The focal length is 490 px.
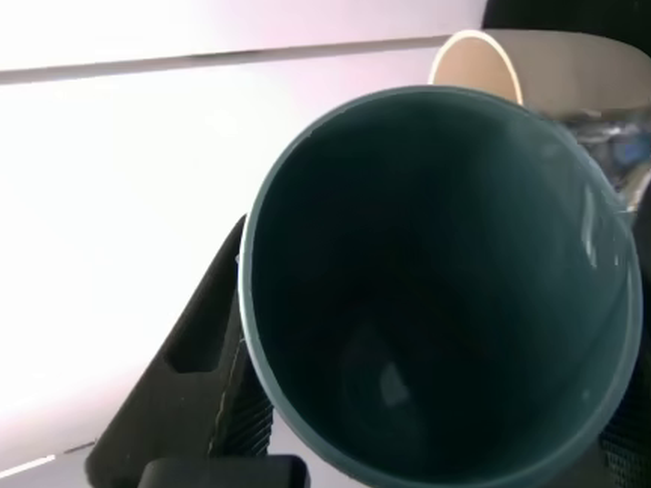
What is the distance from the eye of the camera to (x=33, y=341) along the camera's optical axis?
458 millimetres

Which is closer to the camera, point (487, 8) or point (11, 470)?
point (487, 8)

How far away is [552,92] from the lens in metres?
0.204

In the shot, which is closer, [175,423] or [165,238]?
[175,423]

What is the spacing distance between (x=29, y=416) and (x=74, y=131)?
31.8 cm

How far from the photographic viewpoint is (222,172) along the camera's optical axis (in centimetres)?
39.3

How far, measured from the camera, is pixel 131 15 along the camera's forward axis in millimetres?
313

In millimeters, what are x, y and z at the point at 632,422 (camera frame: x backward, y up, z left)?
(-78, -31, -52)

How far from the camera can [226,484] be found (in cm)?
6.3

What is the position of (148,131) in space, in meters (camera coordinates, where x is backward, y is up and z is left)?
(-0.361, 0.080, 0.125)

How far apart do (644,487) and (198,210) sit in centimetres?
37.6

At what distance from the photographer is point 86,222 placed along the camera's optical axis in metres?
0.396

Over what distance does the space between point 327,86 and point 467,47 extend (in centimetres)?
15.7

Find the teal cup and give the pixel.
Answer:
(446, 292)

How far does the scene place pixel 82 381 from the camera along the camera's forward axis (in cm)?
49.9

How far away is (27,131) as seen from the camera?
0.342 m

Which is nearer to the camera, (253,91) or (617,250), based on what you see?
(617,250)

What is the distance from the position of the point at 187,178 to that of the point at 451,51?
233 millimetres
